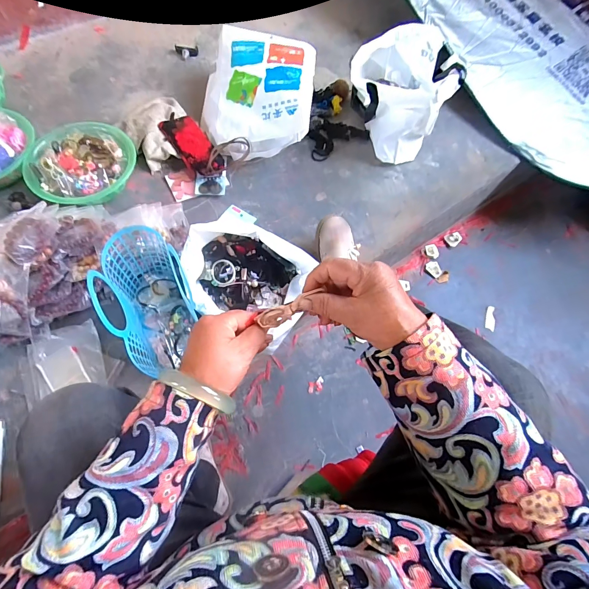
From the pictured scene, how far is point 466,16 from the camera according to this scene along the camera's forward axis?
106.7 centimetres

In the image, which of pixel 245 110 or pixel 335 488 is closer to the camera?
pixel 335 488

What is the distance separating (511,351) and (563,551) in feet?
2.68

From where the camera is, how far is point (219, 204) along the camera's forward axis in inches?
33.02

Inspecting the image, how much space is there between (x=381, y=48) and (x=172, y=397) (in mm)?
1036

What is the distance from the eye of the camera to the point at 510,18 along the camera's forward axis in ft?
3.60

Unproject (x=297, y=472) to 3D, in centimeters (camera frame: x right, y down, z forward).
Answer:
(0.6, 41.9, 78.2)

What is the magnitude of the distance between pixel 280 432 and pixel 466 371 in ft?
2.08

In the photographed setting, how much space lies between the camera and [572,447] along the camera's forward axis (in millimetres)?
851

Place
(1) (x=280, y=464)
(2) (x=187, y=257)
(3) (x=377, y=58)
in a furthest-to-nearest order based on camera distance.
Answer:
(3) (x=377, y=58), (1) (x=280, y=464), (2) (x=187, y=257)

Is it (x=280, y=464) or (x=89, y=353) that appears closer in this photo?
(x=89, y=353)

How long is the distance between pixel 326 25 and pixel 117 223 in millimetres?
1037

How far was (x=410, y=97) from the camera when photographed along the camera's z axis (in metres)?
0.77

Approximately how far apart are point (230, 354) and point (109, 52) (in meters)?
1.22

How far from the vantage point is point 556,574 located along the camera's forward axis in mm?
215

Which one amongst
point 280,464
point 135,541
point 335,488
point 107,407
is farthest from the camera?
point 280,464

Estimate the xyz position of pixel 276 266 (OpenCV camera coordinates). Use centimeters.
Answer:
(-3.8, -6.1, 71.2)

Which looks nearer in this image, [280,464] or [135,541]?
[135,541]

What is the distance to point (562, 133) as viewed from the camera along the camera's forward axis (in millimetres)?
1065

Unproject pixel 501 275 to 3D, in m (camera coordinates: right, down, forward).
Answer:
(0.653, -0.059, 1.050)

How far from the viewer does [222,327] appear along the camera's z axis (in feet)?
1.00

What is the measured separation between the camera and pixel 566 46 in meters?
1.09

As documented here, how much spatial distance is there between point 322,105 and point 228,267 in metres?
0.62
